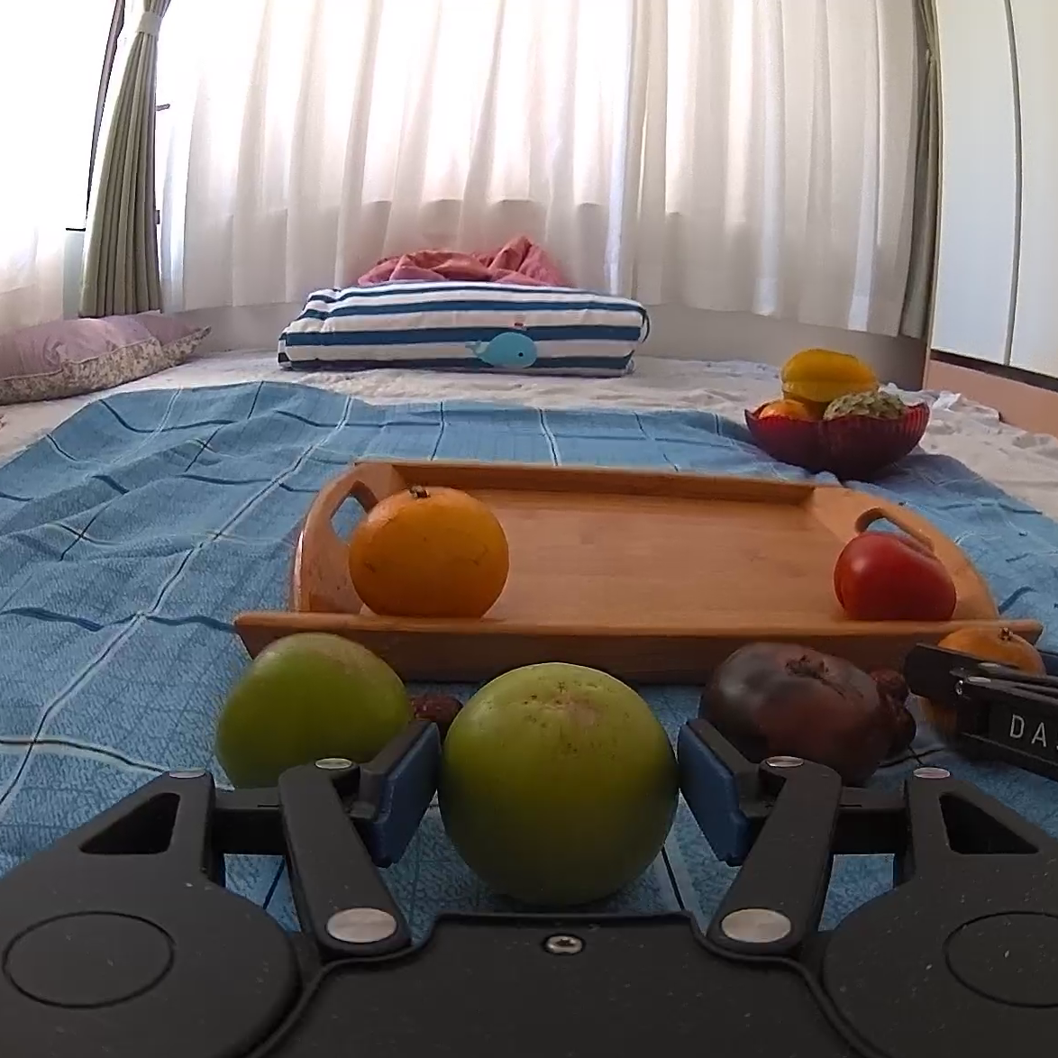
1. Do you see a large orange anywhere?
Yes
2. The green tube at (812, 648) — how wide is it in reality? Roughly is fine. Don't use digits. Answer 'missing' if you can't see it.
missing
